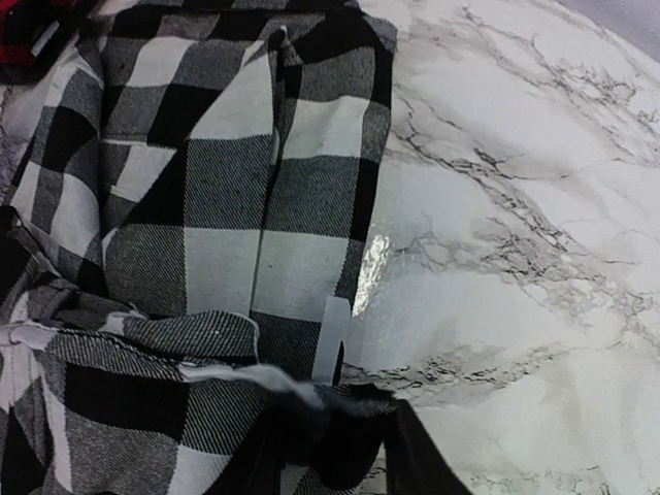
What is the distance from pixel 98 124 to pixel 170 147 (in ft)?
0.176

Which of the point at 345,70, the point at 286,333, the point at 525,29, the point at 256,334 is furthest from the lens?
the point at 525,29

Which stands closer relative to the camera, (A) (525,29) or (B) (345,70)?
(B) (345,70)

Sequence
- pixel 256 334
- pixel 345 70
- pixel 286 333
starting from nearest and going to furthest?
pixel 256 334 < pixel 286 333 < pixel 345 70

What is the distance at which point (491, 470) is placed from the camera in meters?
0.129

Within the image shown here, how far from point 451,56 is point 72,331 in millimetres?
231

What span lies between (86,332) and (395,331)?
120mm

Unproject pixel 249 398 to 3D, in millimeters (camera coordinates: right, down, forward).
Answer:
(-20, 42, 91)

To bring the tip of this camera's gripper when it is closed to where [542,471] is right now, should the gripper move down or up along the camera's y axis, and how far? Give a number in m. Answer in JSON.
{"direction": "down", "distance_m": 0.059}

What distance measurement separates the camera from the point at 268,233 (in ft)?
0.475

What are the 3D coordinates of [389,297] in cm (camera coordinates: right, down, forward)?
(3.0, 2.3, 15.2)

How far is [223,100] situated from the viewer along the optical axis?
149 mm

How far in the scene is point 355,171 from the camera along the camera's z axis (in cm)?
14.6

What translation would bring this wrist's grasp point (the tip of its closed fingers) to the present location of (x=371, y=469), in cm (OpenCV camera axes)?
(2.1, 4.6, 4.0)

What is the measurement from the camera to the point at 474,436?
0.134 metres

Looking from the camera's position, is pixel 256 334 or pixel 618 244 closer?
pixel 256 334

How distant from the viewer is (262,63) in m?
0.148

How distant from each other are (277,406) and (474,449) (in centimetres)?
10.4

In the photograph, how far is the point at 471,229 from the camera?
158 millimetres

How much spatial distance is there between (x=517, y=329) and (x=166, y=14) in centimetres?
28.2

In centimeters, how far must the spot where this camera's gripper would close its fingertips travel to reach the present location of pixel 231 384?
2.9

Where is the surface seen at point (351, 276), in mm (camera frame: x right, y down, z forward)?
(12, 13, 139)

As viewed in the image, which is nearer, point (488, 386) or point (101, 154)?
point (488, 386)

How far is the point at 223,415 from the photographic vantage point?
3.47 inches

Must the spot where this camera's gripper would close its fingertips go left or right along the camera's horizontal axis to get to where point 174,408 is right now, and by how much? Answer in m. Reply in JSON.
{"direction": "left", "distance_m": 0.043}

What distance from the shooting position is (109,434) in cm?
8.3

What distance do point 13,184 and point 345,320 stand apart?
0.223 m
